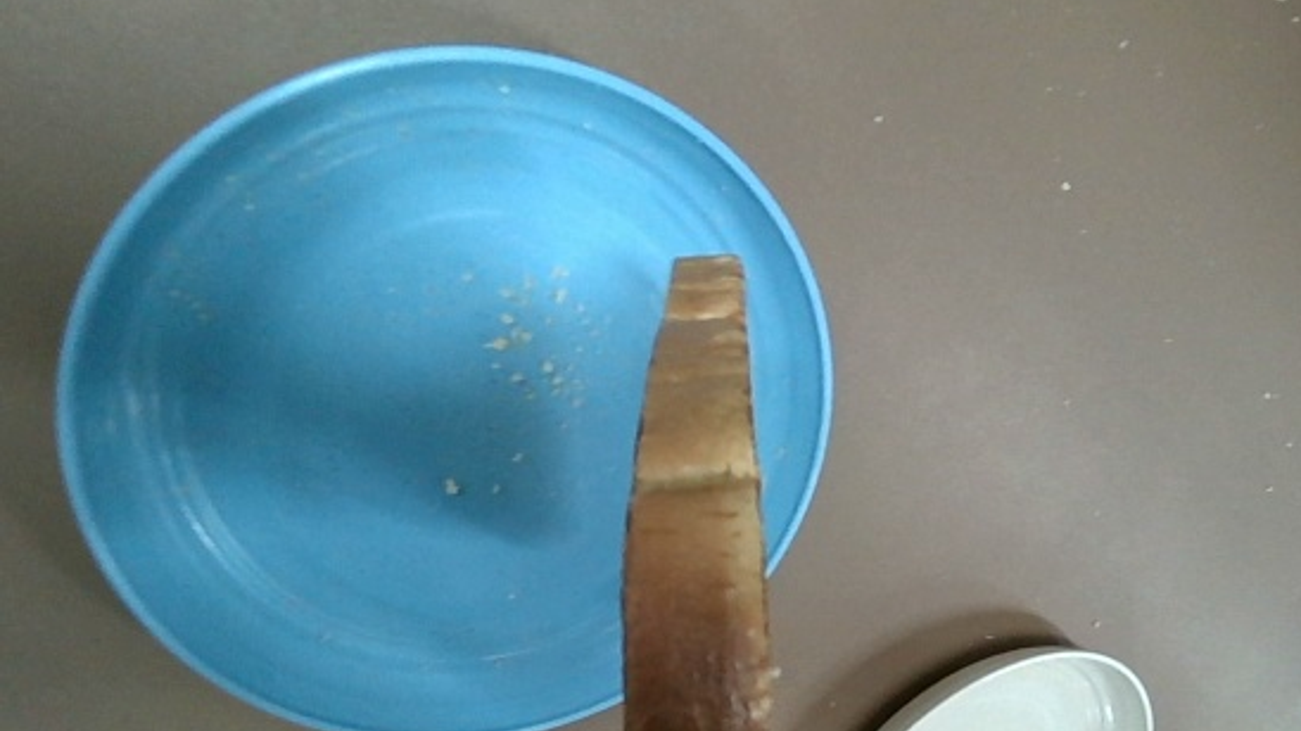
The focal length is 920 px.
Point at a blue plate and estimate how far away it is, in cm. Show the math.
Location: (309, 463)
Opposite edges: (153, 629), (730, 147)
Apparent size = √((730 - 153)² + (629 - 147)²) = 752 px
Real size ≈ 18.8 cm
Depth = focal length × real size / apparent size = 920 × 18.8 / 752 = 23.0 cm
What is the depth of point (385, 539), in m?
0.26
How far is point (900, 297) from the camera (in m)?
0.31
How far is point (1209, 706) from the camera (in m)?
0.53
